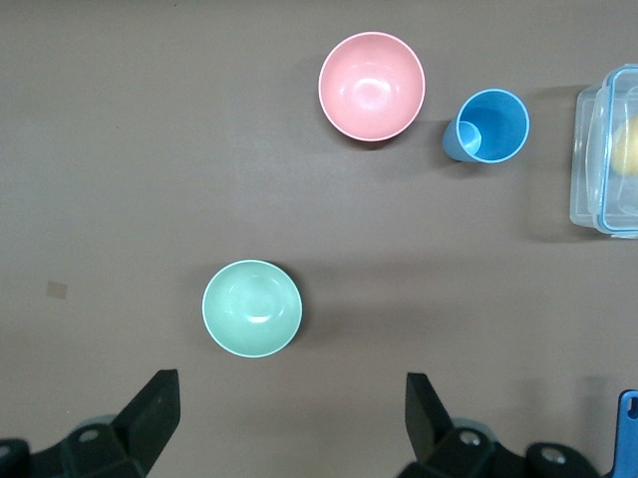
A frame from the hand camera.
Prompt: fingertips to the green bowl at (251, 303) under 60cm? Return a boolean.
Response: True

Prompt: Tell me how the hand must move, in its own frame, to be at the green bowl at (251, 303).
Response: Left: 8.9cm / down: 8.0cm / forward: 40.3cm

